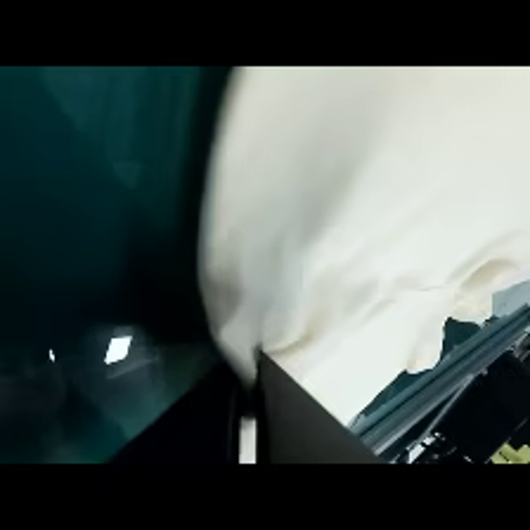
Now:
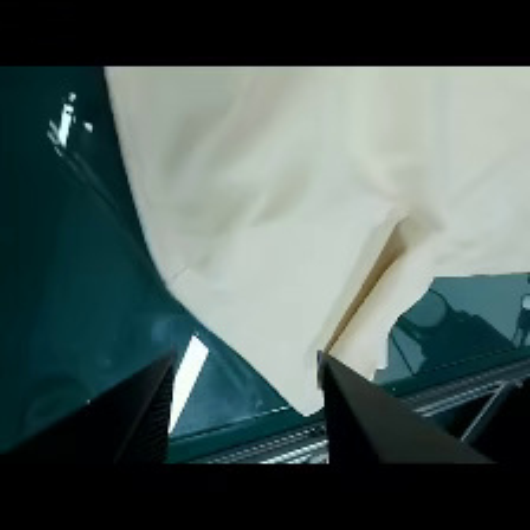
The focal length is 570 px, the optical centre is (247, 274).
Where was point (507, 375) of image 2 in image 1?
[477, 368]
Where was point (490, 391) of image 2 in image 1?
[462, 385]
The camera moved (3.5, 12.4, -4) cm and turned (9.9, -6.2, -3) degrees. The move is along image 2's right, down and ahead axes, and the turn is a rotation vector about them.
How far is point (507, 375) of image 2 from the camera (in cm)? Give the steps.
In image 1: (477, 368)
Lens distortion: small
Without the rotation = (477, 368) rotated by (-9.9, 6.2, 3) degrees = (557, 497)
Shift in y = 497 - 375 = 122 px
Pixels from centre = 497 - 274 = 223 px
Depth = (focal length × move down - pixels from centre × move ahead) / shift = (570 × 12.4 - 223 × (-4)) / 122 = (7068 - (-892)) / 122 = 7960 / 122 = 65.2 cm
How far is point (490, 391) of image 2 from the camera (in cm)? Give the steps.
In image 1: (462, 385)
Lens distortion: small
Without the rotation = (462, 385) rotated by (-9.9, 6.2, 3) degrees = (540, 515)
Shift in y = 515 - 391 = 124 px
Pixels from centre = 515 - 274 = 241 px
Depth = (focal length × move down - pixels from centre × move ahead) / shift = (570 × 12.4 - 241 × (-4)) / 124 = (7068 - (-964)) / 124 = 8032 / 124 = 64.8 cm
